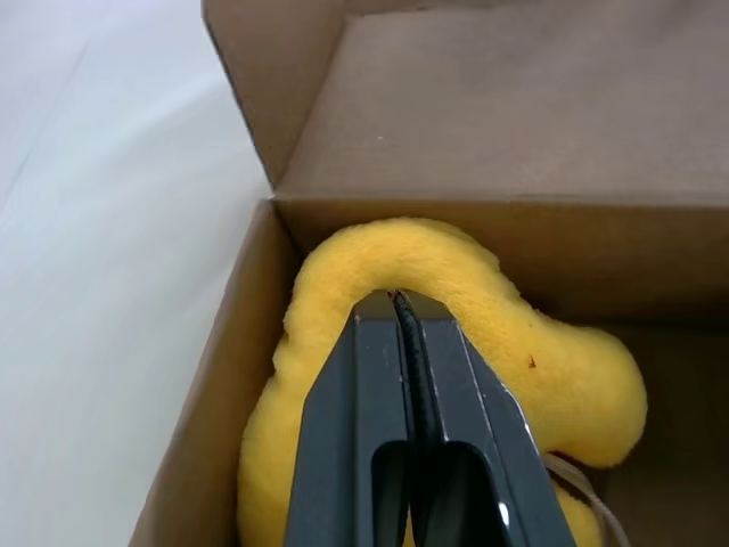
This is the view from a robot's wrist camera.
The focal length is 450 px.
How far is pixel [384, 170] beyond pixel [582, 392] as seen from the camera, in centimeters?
2.2 cm
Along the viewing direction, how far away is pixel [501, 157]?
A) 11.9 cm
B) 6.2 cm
A
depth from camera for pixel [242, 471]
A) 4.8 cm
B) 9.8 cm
B
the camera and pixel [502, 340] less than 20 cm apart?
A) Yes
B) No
A
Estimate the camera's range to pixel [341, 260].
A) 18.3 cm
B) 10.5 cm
B
